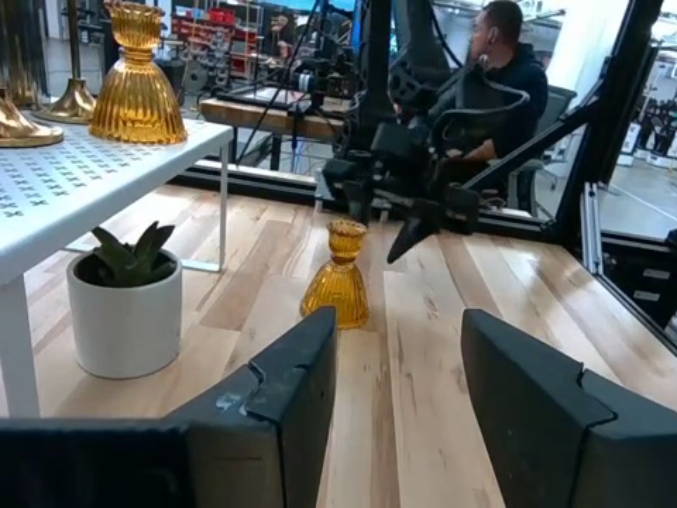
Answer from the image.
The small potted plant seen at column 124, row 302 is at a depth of 32.0 centimetres.
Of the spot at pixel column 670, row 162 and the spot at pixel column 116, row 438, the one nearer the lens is the spot at pixel column 116, row 438.
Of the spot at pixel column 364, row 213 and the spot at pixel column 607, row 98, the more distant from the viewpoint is the spot at pixel column 607, row 98.
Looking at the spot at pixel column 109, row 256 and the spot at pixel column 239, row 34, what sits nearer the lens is the spot at pixel column 109, row 256.
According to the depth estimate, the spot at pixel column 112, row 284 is 33.2 centimetres from the camera.
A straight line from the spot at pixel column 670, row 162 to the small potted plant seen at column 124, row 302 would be 394.5 centimetres long.
